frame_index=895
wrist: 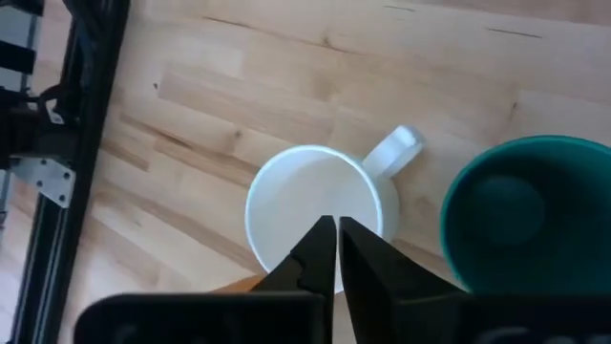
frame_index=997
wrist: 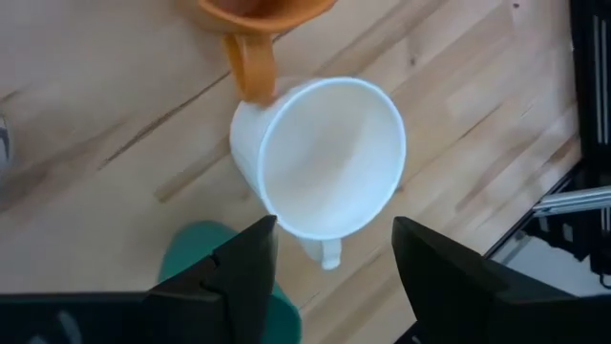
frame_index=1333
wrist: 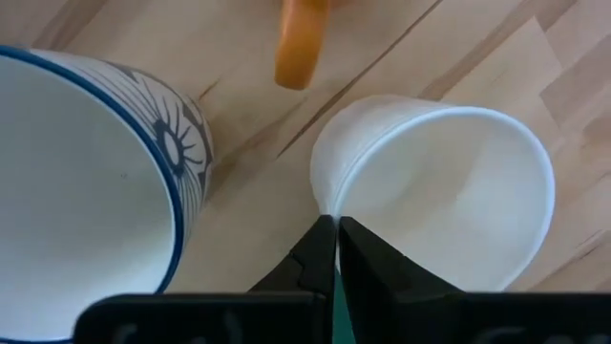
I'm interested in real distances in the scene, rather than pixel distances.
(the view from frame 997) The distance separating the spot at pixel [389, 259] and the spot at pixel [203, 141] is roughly 22.7 cm.
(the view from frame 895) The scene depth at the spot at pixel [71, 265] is 41.4 cm.
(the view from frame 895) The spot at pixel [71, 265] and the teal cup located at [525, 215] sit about 52.1 cm from each other.
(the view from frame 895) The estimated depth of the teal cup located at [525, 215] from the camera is 20.8 cm.
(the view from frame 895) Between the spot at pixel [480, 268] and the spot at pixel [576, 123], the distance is 12.2 cm.
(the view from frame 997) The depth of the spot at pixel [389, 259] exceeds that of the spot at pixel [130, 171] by 13.0 cm.
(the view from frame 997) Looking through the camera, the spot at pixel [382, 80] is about 25.9 cm away.
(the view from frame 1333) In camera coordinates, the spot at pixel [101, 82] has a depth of 7.8 cm.
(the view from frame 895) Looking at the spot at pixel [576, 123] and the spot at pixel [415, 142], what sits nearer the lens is the spot at pixel [415, 142].
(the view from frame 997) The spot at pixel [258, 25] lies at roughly 11.8 cm from the camera.
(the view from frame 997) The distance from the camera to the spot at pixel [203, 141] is 21.3 cm.
